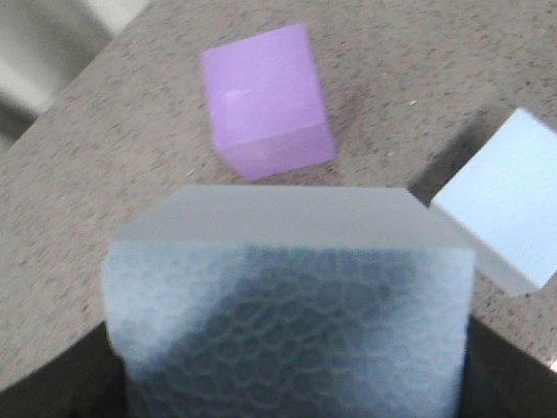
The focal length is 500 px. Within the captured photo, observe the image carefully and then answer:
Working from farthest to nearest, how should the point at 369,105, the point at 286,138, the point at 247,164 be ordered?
the point at 369,105 > the point at 247,164 > the point at 286,138

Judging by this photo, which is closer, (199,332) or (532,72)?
(199,332)

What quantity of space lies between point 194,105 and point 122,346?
0.905 ft

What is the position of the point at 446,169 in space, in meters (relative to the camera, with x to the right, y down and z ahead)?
(0.099, -0.023, 0.296)

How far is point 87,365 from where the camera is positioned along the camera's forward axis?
0.265 ft

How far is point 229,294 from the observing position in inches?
3.12

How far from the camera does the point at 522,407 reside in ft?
0.228

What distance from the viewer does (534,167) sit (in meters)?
0.227

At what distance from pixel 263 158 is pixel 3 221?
0.635 feet

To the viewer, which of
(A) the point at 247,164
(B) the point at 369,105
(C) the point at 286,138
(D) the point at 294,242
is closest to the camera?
(D) the point at 294,242

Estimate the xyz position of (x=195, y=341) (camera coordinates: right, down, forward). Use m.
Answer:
(-0.013, 0.021, 0.081)

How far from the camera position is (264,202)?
109 mm

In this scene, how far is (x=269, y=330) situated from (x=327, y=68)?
273mm

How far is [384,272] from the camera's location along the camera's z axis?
7.8 cm

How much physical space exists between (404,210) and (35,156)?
1.050 feet

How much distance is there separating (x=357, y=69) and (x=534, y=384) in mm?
274

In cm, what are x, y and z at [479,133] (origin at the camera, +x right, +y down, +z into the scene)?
(11.8, -4.4, 29.7)

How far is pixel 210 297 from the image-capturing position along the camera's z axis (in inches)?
3.13

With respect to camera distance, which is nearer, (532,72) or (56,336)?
(532,72)

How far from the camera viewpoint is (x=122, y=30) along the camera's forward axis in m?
0.369

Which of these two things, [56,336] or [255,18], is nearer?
[56,336]

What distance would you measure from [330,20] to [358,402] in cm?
29.9

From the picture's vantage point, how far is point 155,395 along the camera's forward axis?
0.275 ft
